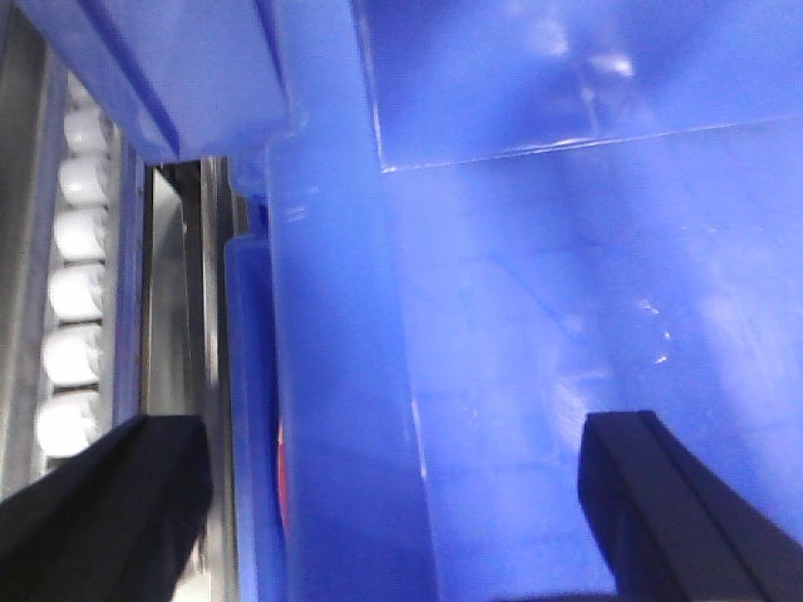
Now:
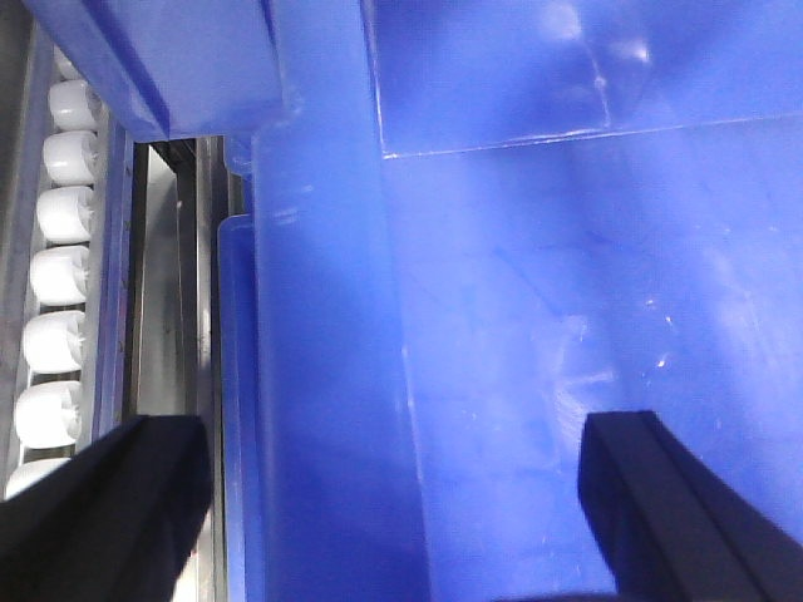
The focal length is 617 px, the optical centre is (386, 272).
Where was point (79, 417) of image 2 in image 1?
[98, 426]
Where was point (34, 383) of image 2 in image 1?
[54, 394]
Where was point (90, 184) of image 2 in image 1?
[105, 205]
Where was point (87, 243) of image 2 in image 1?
[102, 262]
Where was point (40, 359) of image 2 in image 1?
[60, 371]
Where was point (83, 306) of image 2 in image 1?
[100, 322]
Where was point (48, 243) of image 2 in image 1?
[65, 262]
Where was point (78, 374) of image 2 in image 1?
[96, 386]
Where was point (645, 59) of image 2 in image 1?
[627, 71]
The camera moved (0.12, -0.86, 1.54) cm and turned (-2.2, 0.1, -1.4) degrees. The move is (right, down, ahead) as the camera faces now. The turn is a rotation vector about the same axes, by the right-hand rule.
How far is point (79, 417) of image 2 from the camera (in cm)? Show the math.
In image 1: (98, 426)
Lens distortion: small
With the camera's turn undone = (98, 426) rotated by (2.2, -0.1, 1.4) degrees = (96, 394)
Shift in y = 394 - 417 = -23 px
Pixels from centre = 394 - 272 = 122 px
Depth = (focal length * move down - pixels from centre * move ahead) / shift = (617 * (-0.86) - 122 * 1.54) / (-23) = (-530.62 - 187.88) / (-23) = -718.5 / (-23) = 31.2 cm
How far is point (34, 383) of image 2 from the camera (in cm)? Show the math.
In image 1: (54, 394)
Lens distortion: small
With the camera's turn undone = (54, 394) rotated by (2.2, -0.1, 1.4) degrees = (52, 362)
Shift in y = 362 - 383 = -21 px
Pixels from centre = 362 - 272 = 90 px
Depth = (focal length * move down - pixels from centre * move ahead) / shift = (617 * (-0.86) - 90 * 1.54) / (-21) = (-530.62 - 138.6) / (-21) = -669.22 / (-21) = 31.9 cm
